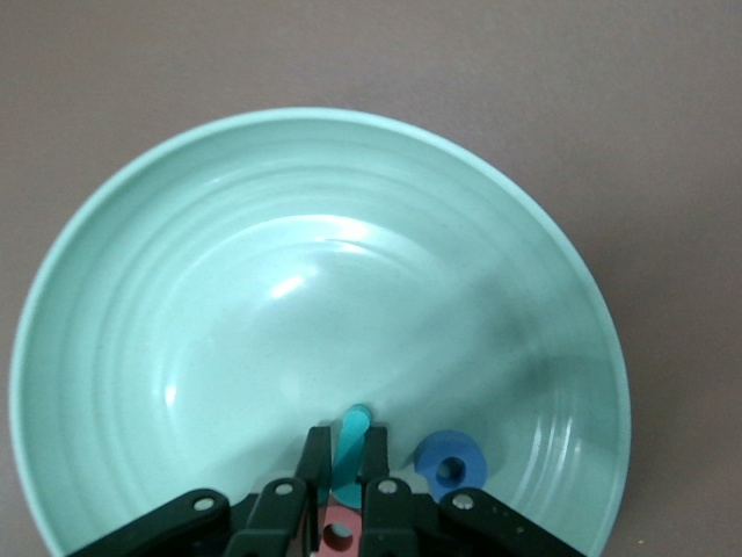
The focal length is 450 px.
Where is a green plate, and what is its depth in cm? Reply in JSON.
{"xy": [231, 291], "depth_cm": 16.1}
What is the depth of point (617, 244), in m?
0.155
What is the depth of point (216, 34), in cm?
15.8
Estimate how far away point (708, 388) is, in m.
0.157
